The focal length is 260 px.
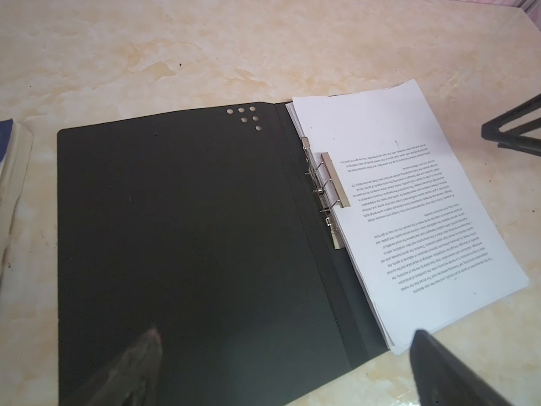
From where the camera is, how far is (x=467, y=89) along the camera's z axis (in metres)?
0.440

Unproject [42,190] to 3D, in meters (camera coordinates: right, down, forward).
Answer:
(-0.225, -0.012, 0.268)

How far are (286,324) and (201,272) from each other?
0.094 meters

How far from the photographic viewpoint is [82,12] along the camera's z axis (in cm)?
36.8

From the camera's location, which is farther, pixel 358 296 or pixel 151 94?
pixel 151 94

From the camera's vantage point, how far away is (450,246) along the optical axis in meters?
0.306

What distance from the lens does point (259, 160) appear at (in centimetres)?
31.0

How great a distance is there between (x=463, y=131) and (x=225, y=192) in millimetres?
390

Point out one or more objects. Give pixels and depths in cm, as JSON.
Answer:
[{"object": "metal clip", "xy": [334, 179], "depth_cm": 29.5}]

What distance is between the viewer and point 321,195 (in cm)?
30.6

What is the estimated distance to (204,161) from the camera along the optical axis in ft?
0.983

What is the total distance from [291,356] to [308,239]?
0.106 metres

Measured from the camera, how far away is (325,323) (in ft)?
0.827

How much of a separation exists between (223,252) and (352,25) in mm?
447

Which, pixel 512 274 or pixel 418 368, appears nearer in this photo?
pixel 418 368

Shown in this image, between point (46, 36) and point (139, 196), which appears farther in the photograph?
point (46, 36)

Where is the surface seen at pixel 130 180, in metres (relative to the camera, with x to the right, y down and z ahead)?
(-0.147, -0.022, 0.280)

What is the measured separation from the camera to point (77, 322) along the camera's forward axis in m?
0.228
